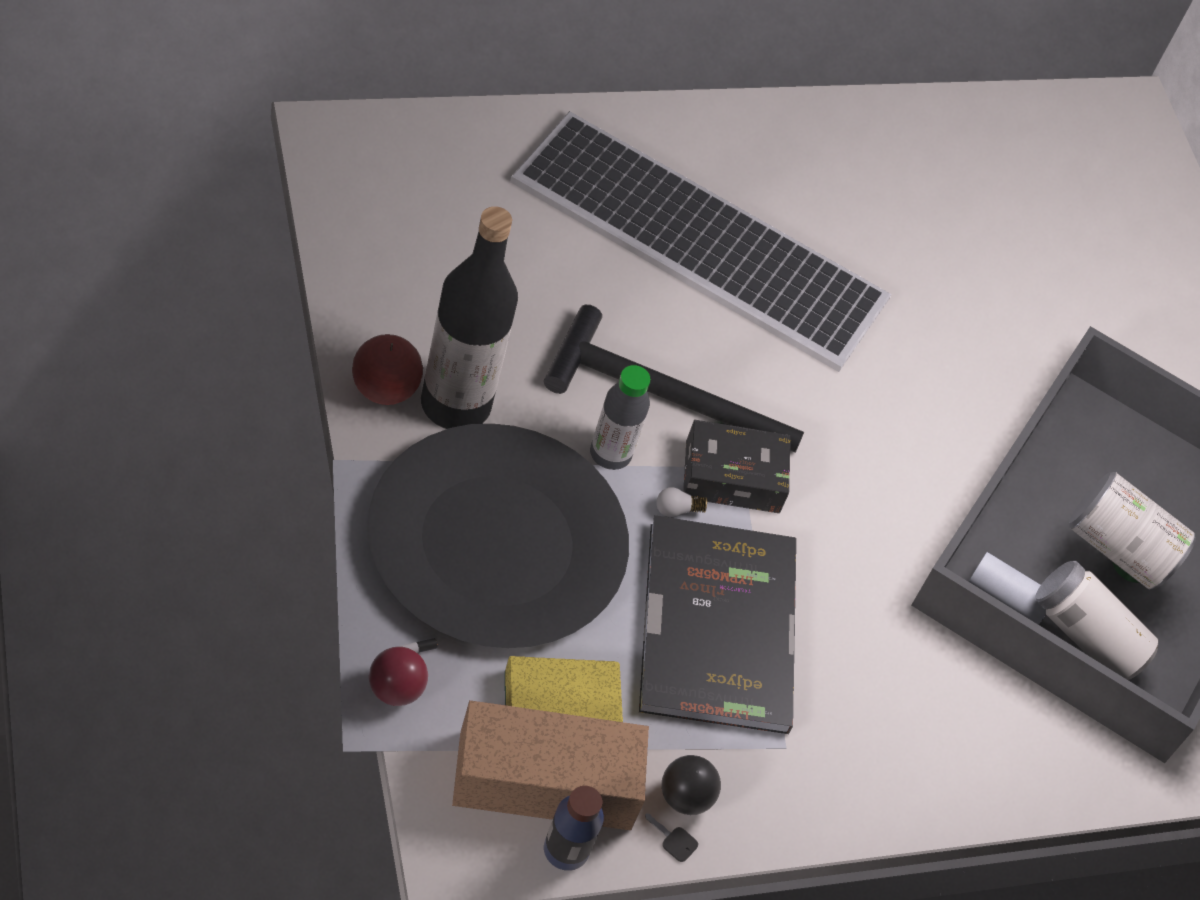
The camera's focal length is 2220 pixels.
Q1. The cylinder located at (1008, 587) is how far from the camera?
A1. About 229 cm

Q2. The key located at (676, 840) is how far from the camera?
A2. About 210 cm

Q3. The box located at (549, 762) is how far from the camera?
A3. About 205 cm

Q4. The ball located at (691, 785) is how far from the camera?
A4. About 208 cm

